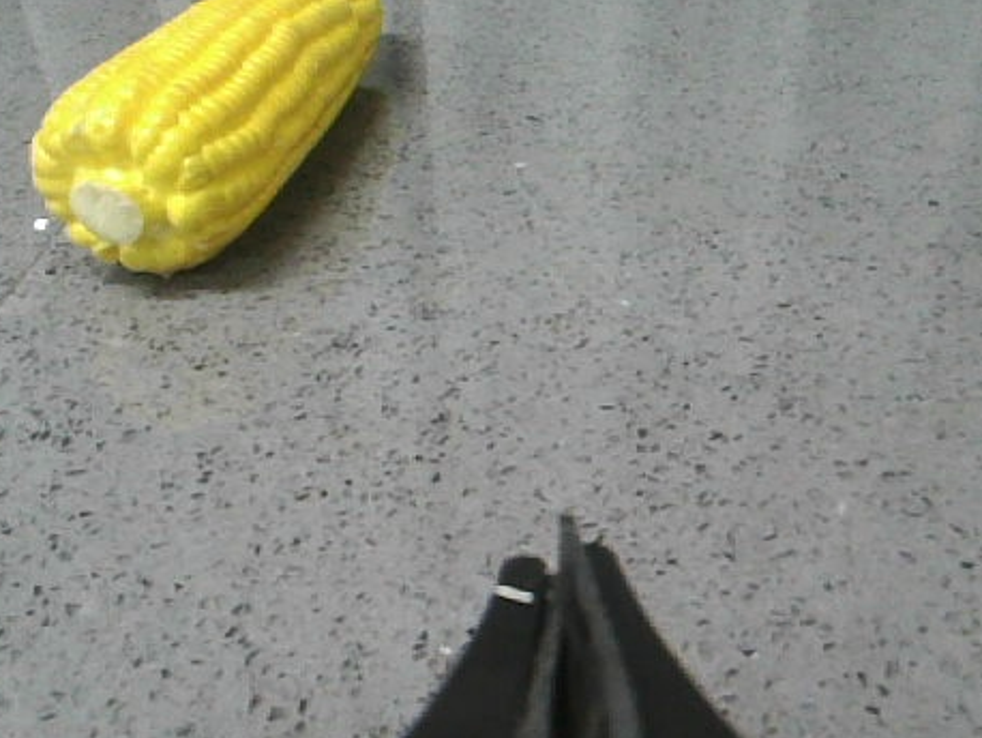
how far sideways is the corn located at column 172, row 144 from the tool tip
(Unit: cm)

8.6 to the left

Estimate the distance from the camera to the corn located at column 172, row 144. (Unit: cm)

23.5

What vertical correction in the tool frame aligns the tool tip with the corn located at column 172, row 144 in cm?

3.0 up

